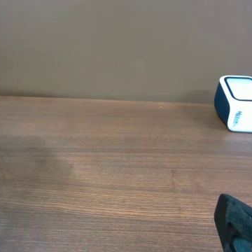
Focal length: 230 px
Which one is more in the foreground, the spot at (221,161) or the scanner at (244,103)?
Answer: the spot at (221,161)
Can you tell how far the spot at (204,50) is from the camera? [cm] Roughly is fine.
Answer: 58 cm
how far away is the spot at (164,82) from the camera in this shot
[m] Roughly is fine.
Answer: 0.62 m
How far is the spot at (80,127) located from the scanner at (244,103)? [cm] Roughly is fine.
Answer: 34 cm
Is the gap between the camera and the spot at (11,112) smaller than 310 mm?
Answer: no
